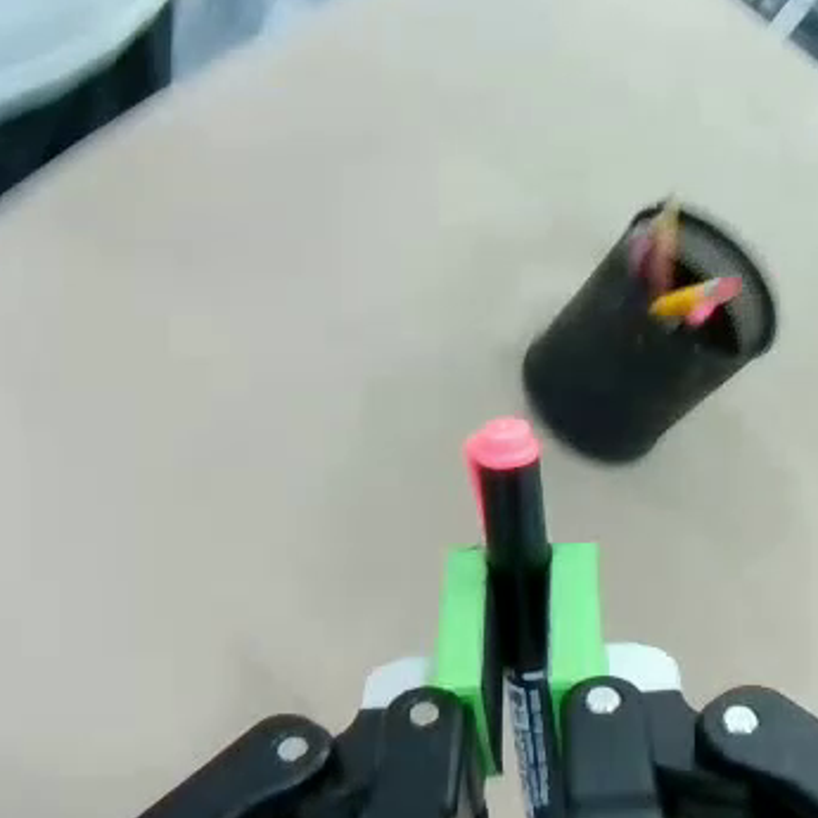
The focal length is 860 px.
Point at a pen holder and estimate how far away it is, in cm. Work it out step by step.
Pixel: (617, 375)
Edges: (582, 287), (710, 391)
Span in the image = √((710 - 582)² + (391 - 287)²) = 165 px
True span ≈ 7.3 cm
Depth = focal length × true span / span in the image = 860 × 7.3 / 165 = 38.0 cm
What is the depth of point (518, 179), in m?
0.50
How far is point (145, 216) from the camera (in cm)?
37.5
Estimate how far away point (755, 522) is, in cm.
44.3
